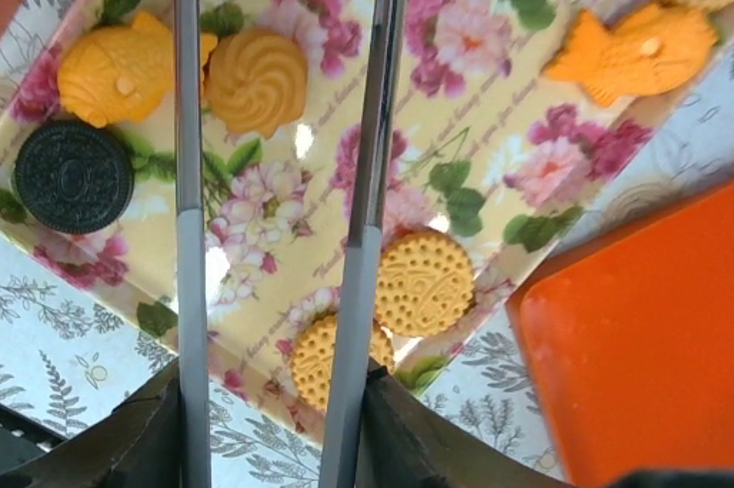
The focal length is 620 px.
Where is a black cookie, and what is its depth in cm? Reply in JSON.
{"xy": [73, 176], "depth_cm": 24.6}
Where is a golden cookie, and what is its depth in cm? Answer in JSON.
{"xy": [426, 268], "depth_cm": 27.0}
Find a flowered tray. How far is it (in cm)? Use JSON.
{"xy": [510, 150], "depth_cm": 26.8}
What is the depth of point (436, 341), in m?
0.287
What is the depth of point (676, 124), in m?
0.274
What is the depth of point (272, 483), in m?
0.314
